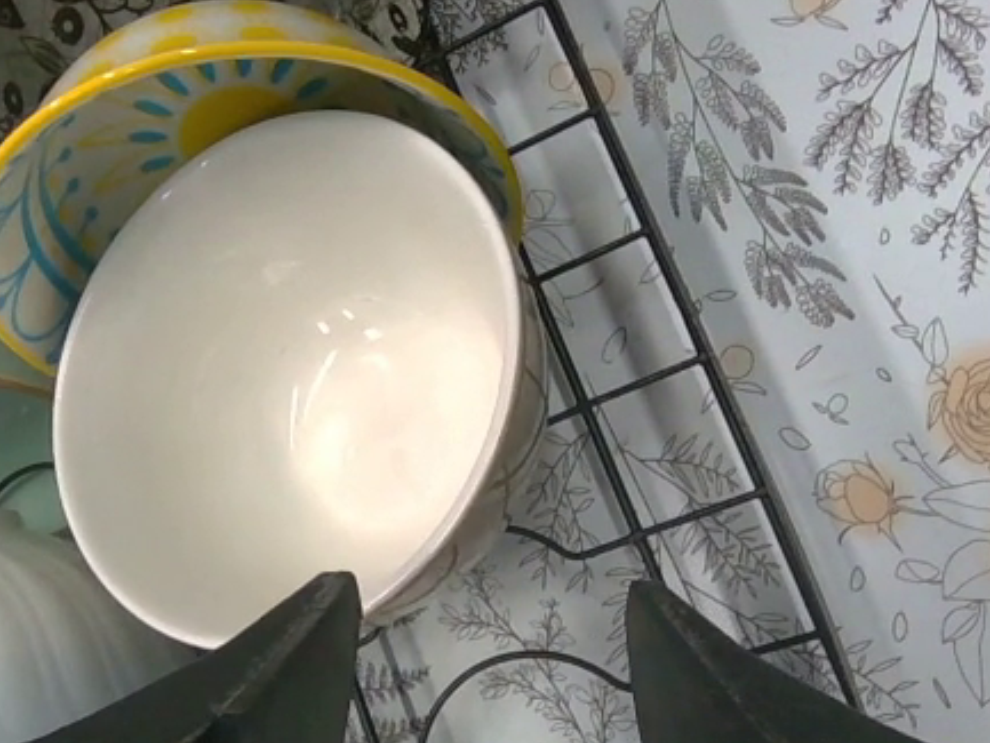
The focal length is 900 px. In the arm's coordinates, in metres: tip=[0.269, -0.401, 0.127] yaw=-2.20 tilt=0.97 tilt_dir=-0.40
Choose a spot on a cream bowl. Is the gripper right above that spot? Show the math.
Cream bowl: pixel (300, 387)
Where the gripper would land: (614, 574)
Offset right in the picture ~ -0.065 m
Offset up in the picture ~ 0.047 m
Picture right, in the arm's axes = (cos(yaw), sin(yaw)) = (cos(-2.20), sin(-2.20)) = (-0.589, -0.808)
Picture up, in the arm's axes = (-sin(yaw), cos(yaw)) = (0.808, -0.589)
Move = offset right * picture right + offset up * picture up = -0.065 * (-0.589, -0.808) + 0.047 * (0.808, -0.589) = (0.076, 0.025) m
Target = tip + move = (0.269, -0.401) + (0.076, 0.025) = (0.345, -0.376) m
Length of the move = sqrt(0.076**2 + 0.025**2) = 0.080 m
Lined up (within 0.02 m)? 0.080 >= 0.02, so no
